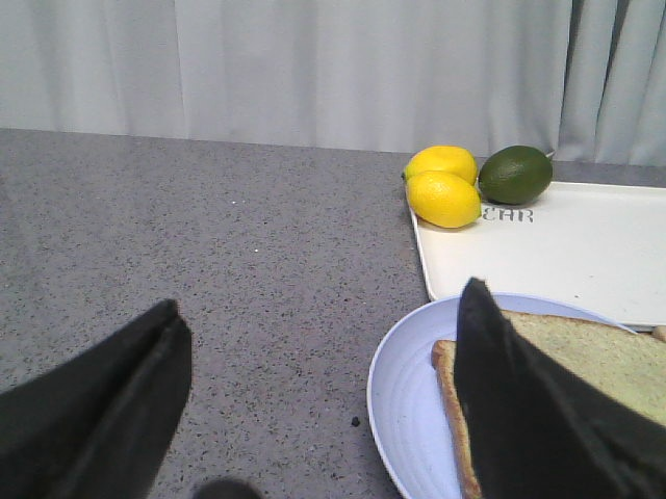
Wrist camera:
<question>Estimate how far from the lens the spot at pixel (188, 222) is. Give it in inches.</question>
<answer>20.7 in</answer>
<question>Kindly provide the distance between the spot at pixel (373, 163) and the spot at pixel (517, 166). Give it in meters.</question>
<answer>0.193 m</answer>
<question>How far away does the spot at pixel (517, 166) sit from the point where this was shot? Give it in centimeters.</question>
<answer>54.8 cm</answer>
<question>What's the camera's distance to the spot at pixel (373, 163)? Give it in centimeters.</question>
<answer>67.6 cm</answer>
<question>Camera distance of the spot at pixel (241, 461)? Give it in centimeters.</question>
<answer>30.2 cm</answer>
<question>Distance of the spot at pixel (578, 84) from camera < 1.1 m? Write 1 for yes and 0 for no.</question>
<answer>1</answer>
